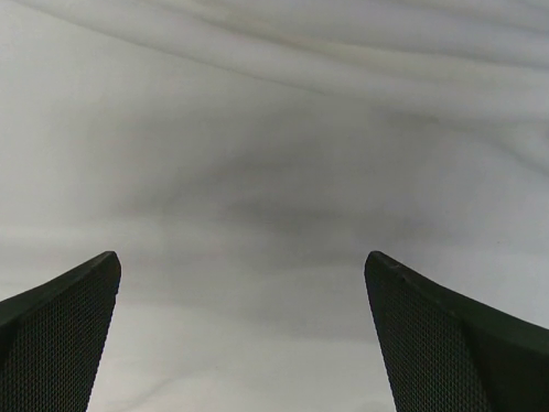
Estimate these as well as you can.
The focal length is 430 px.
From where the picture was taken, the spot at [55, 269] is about 202 millimeters away.
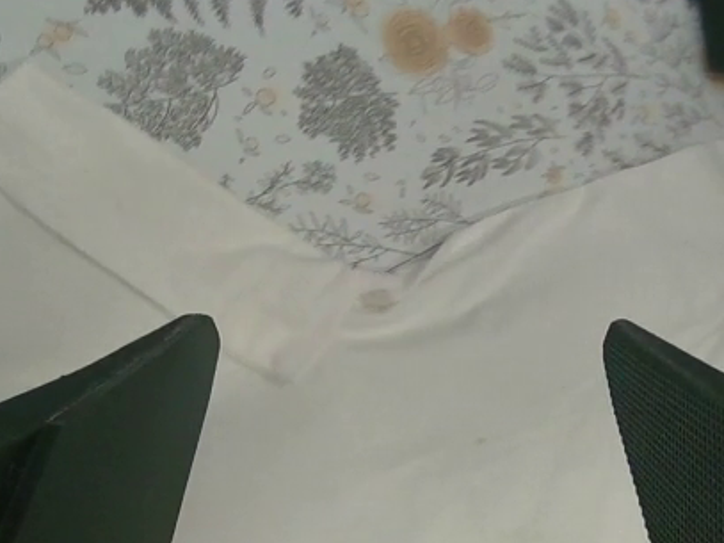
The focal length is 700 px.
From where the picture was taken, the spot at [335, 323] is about 357 millimeters away.
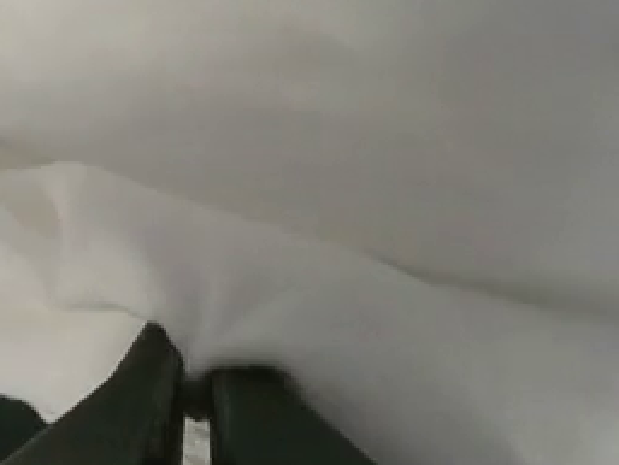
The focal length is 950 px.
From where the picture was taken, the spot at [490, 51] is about 155 millimeters away.
